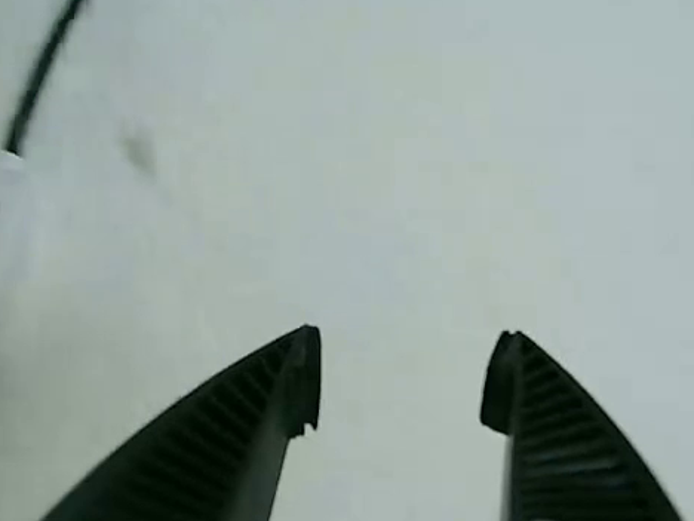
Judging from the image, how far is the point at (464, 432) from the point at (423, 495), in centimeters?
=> 3.0 cm
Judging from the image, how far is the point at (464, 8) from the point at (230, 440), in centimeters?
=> 28.1 cm
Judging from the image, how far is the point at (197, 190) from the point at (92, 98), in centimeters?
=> 5.4 cm
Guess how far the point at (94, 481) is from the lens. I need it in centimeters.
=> 8.9 cm
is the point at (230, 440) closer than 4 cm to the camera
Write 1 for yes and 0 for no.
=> 0
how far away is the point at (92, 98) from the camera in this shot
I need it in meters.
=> 0.265 m
